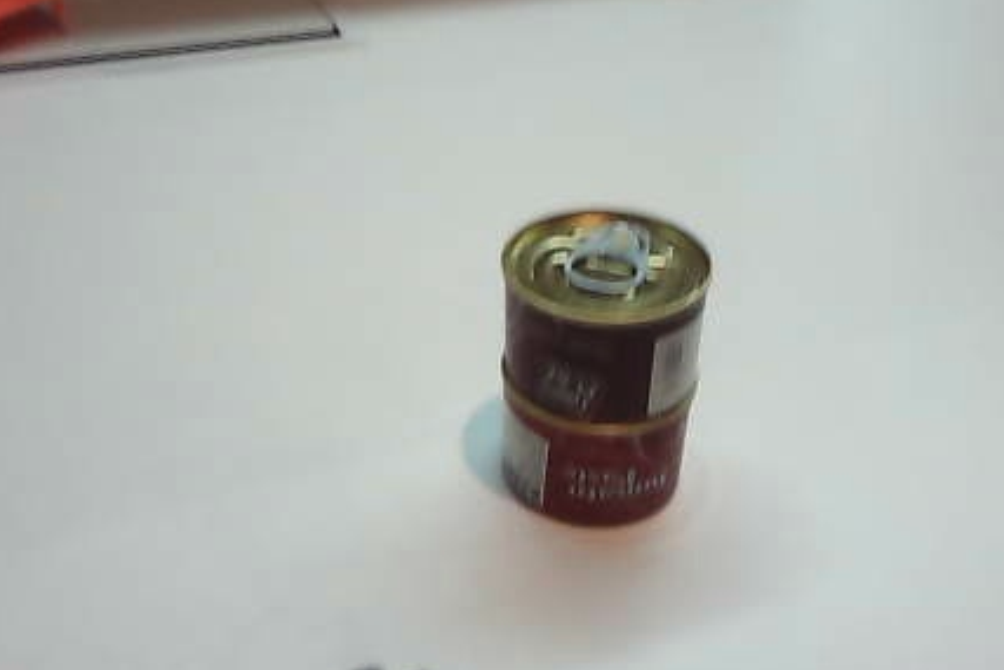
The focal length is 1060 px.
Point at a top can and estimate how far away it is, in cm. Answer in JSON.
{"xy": [600, 264], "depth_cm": 27.4}
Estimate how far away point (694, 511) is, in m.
0.300
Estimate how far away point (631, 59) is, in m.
0.584
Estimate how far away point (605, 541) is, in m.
0.289
